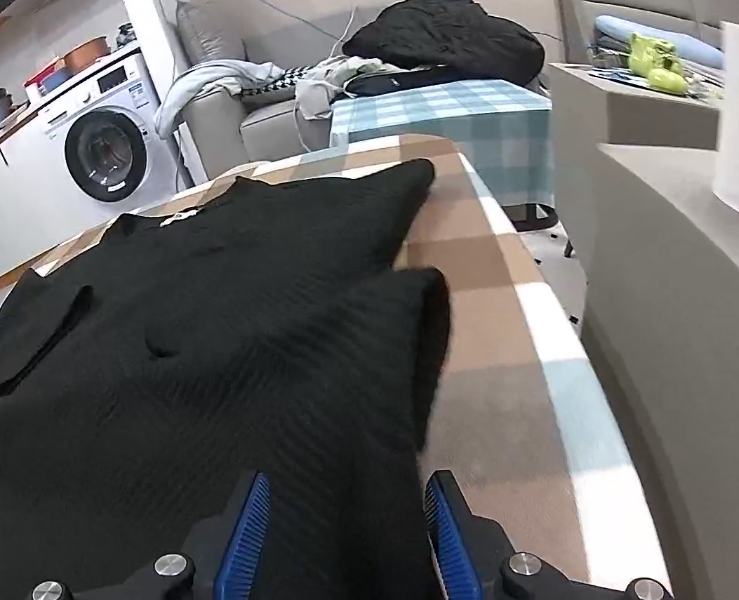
Does the gap between the lens and point (476, 320) exceed 10 centimetres? Yes or no?
Yes.
From the camera, how far is point (49, 226)? [centimeters]
222.4 centimetres.
Looking at this photo, is point (173, 314) or point (355, 530) farther from where the picture was taken?
Point (173, 314).
the camera and point (288, 62) more than 300 centimetres apart? Yes or no?
No.
what is distance of point (52, 336) to the camera
[centimeters]
31.5 centimetres.
